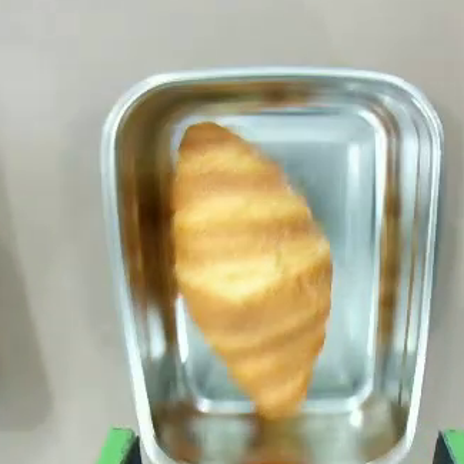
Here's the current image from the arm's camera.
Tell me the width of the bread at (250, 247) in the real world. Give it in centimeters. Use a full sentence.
The real width of the bread at (250, 247) is roughly 6.5 cm.
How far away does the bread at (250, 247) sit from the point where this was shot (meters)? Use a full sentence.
The estimated depth of the bread at (250, 247) from the camera is 0.206 m.
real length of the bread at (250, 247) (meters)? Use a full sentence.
In real life, the bread at (250, 247) is about 0.122 m long.
